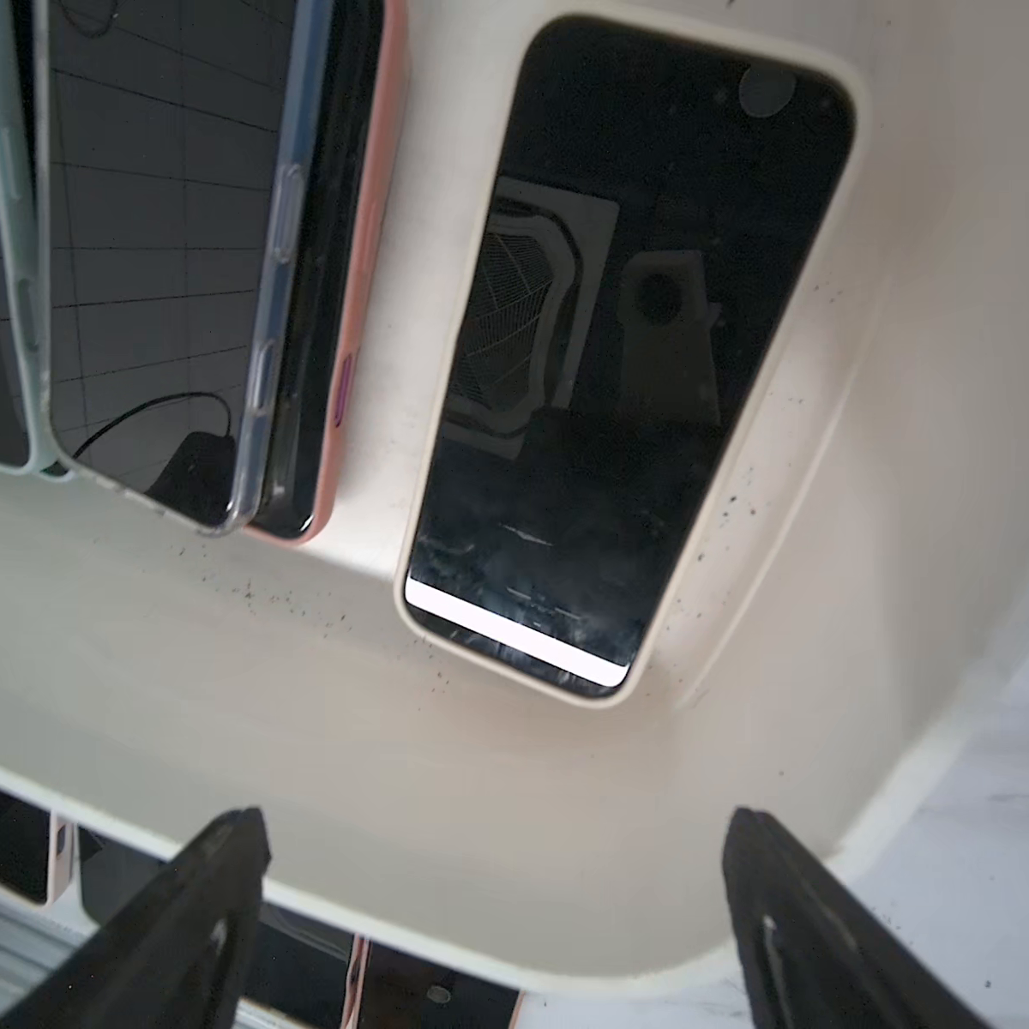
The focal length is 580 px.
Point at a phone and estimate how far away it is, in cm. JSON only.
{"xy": [685, 144], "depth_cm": 11.7}
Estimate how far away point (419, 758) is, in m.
0.192
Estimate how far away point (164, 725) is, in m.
0.188
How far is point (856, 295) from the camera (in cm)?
15.2
